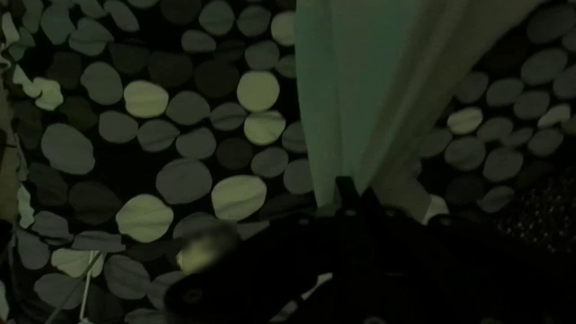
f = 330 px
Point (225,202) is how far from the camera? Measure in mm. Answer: Its depth is about 508 millimetres.
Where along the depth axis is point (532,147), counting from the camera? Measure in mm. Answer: Point (532,147) sits about 454 millimetres away.
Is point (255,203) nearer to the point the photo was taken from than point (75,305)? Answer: yep
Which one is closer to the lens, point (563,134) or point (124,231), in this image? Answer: That's point (563,134).
